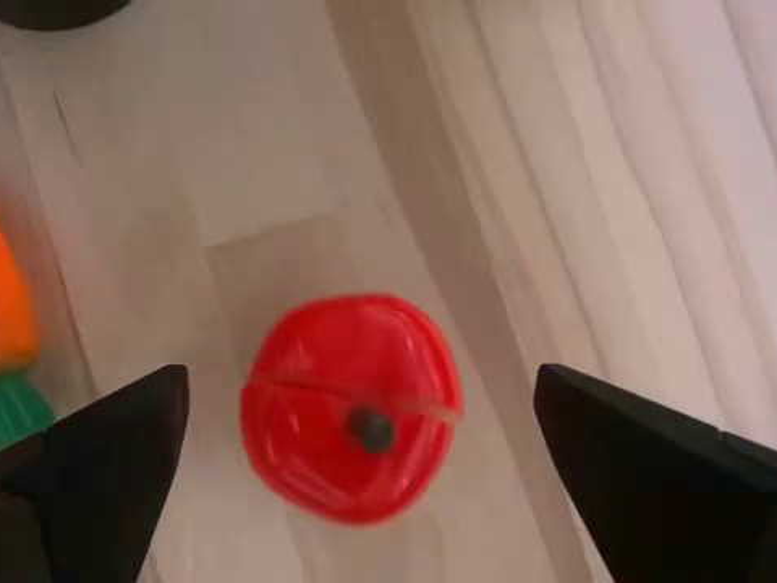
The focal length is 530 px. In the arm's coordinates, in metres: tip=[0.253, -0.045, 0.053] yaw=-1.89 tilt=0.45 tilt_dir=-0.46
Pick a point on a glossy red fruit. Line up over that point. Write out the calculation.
Glossy red fruit: pixel (352, 394)
Spot straight below the gripper: (363, 380)
Offset right in the image ≈ -0.003 m
Offset up in the image ≈ -0.003 m
Image right, in the arm's axes = (cos(yaw), sin(yaw)) = (cos(-1.89), sin(-1.89)) = (-0.314, -0.949)
Image up, in the arm's axes = (-sin(yaw), cos(yaw)) = (0.949, -0.314)
Move = offset right × image right + offset up × image up = -0.003 × (-0.314, -0.949) + (-0.003) × (0.949, -0.314) = (-0.002, 0.004) m
Target = tip + move = (0.253, -0.045) + (-0.002, 0.004) = (0.251, -0.041) m
Length of the move = √((-0.002)² + 0.004²) = 0.004 m
Lined up to begin with (within 0.02 m)? 0.004 < 0.02, so yes
